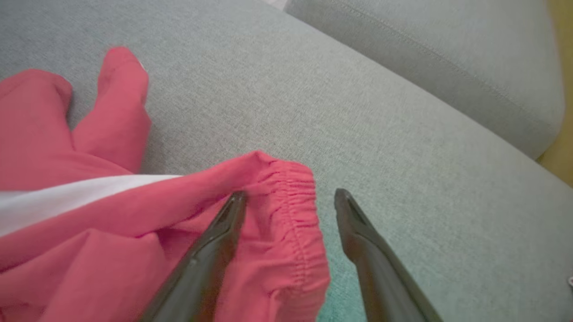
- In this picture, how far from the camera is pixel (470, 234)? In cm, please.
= 15.5
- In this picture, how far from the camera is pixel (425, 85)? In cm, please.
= 37.4
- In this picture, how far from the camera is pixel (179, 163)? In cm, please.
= 14.2
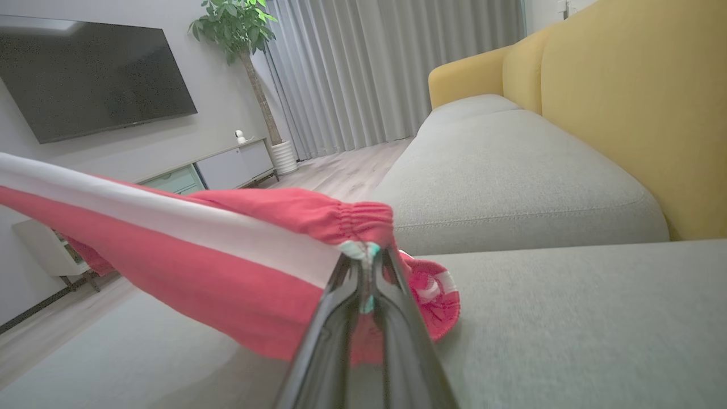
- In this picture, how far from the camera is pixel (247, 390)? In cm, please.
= 22.5
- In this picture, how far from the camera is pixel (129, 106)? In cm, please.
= 201.8
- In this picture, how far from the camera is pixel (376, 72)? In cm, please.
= 334.9
